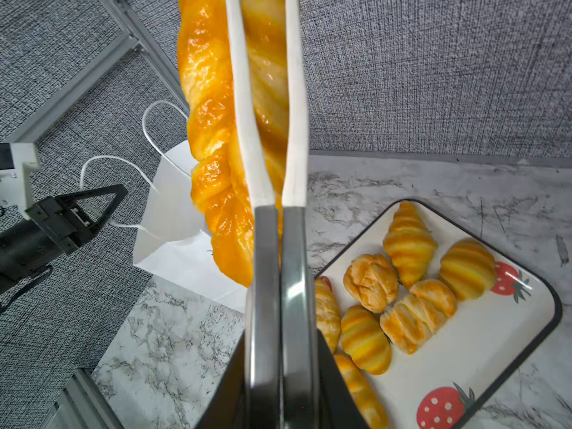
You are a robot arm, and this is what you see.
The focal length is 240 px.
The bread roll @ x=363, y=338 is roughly 6 centimetres across.
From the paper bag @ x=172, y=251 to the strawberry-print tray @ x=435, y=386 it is 39 centimetres.
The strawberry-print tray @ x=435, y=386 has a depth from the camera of 33 centimetres.
